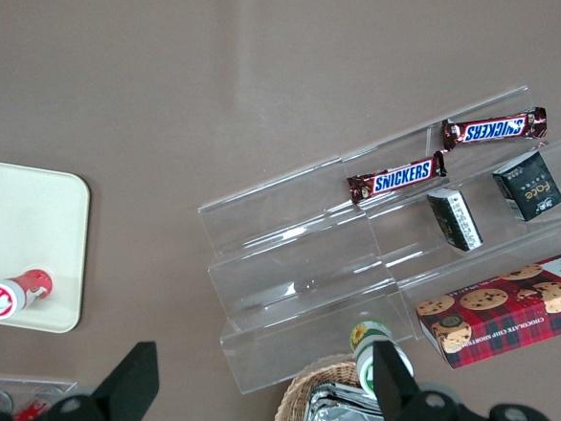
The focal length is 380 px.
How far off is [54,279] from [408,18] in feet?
2.187

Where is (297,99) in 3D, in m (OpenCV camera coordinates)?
(0.025, -0.167, 0.568)

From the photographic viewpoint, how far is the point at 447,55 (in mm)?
554

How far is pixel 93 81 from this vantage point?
1.893 ft

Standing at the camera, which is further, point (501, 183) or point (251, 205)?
point (251, 205)

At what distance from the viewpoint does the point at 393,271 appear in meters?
0.588

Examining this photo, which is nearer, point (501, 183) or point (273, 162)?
point (501, 183)

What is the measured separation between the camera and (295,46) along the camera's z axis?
1.835 ft

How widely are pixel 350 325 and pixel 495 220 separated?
28.5 centimetres

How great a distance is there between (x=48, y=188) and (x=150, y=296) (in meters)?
0.226

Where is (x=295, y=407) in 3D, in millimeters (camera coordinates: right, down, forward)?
(23, 307, 591)

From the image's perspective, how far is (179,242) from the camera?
1.964 feet

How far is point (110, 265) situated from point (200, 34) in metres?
0.376

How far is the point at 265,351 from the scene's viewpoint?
0.512 metres

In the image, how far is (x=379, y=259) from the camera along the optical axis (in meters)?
0.486

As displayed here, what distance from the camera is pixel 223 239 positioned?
1.945 feet

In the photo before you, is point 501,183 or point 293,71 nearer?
point 501,183

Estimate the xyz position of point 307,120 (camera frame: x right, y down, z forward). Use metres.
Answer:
(0.041, -0.136, 0.570)

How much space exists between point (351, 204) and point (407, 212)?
90 millimetres

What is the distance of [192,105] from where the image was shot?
57.4cm

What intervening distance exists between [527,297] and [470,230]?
0.102 m
